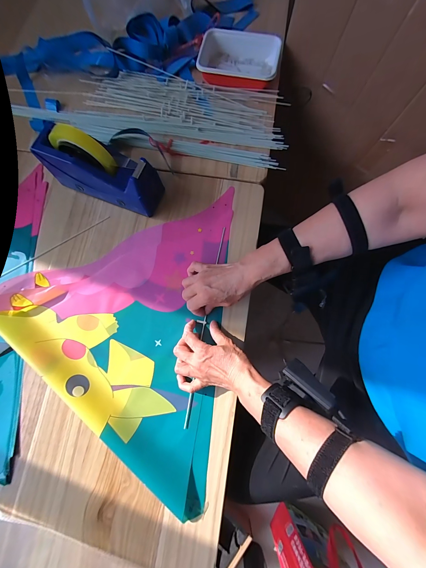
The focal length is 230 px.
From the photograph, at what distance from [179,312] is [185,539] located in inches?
13.47

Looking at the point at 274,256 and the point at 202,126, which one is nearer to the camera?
the point at 274,256

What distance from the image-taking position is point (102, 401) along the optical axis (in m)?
0.38

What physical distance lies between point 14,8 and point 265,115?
796 mm

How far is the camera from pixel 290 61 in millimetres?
507

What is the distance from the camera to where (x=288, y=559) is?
2.045 ft

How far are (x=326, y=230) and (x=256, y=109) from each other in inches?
15.39

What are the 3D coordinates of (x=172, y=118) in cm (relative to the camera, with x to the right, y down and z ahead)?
(-8.7, -35.7, 50.1)

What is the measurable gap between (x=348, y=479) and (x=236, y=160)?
1.672ft

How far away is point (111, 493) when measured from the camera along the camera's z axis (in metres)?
0.36

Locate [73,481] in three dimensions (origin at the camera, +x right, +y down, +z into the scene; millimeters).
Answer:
(-221, 313, 366)

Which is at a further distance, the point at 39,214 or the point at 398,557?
the point at 39,214

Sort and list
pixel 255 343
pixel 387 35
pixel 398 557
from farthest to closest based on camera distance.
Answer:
pixel 255 343 → pixel 387 35 → pixel 398 557

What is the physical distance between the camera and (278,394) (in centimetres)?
27.2

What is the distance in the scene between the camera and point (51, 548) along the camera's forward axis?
13.67 inches

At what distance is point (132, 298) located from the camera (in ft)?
1.39

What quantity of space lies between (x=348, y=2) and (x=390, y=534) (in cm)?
75.3

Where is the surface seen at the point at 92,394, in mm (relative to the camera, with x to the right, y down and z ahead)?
(-200, 183, 383)

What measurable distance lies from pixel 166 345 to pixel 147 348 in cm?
3.3

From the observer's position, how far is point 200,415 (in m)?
0.39

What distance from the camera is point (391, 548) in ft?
0.55

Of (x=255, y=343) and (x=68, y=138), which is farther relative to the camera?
(x=255, y=343)

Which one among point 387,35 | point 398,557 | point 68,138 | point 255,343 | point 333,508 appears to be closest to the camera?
point 398,557
